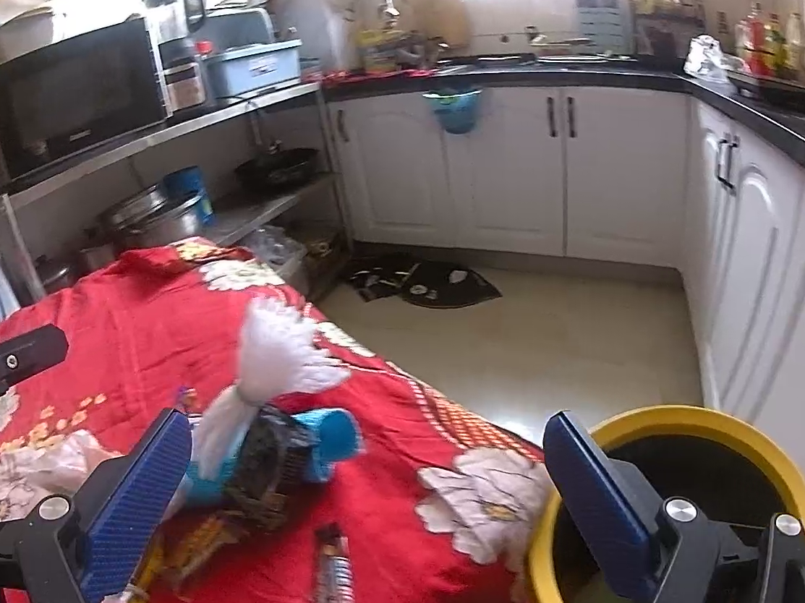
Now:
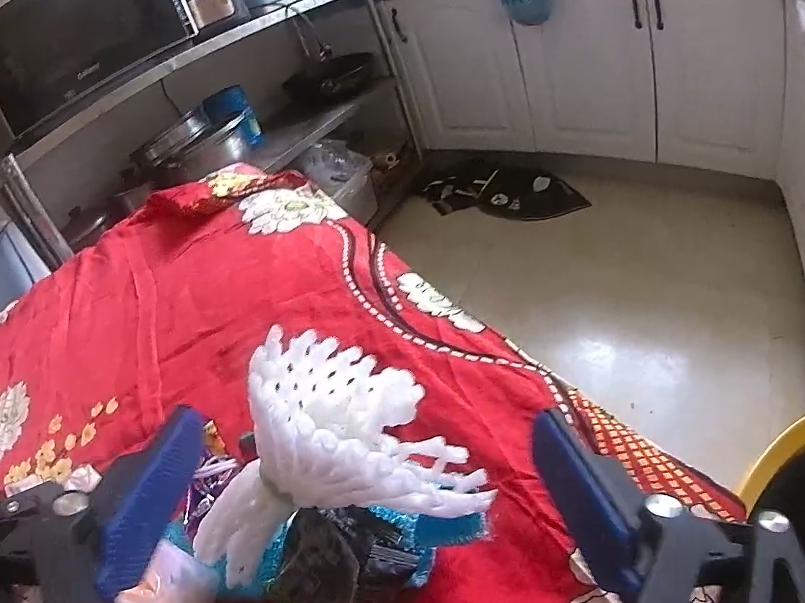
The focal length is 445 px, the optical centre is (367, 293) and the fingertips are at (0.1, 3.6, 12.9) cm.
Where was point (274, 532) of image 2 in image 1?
[237, 432]
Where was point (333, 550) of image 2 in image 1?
[269, 438]
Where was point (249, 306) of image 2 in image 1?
[212, 336]
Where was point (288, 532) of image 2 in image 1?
[246, 434]
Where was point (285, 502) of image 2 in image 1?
[247, 404]
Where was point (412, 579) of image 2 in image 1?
[316, 470]
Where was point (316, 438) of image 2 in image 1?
[273, 332]
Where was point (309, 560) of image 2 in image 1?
[256, 447]
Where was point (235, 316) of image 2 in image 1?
[200, 341]
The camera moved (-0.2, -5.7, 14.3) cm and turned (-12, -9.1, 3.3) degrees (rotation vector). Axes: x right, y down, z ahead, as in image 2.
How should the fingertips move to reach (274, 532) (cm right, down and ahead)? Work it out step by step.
Match in image 1: (237, 432)
Lens distortion: too large to triangulate
Depth by eye ~ 14.7 cm
Right of the camera ~ -3.5 cm
Down from the camera ~ 9.0 cm
From the fingertips = (right, down, depth) - fingertips = (-3.5, 9.0, 14.7) - (0.1, 3.6, 12.9) = (-3.6, 5.4, 1.8) cm
Between the fingers? no
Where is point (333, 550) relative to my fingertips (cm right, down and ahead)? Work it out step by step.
Match in image 1: (269, 438)
Lens distortion: too large to triangulate
Depth by eye ~ 13.9 cm
Right of the camera ~ -1.2 cm
Down from the camera ~ 9.1 cm
From the fingertips = (right, down, depth) - fingertips = (-1.2, 9.1, 13.9) - (0.1, 3.6, 12.9) = (-1.3, 5.5, 1.0) cm
Between the fingers? no
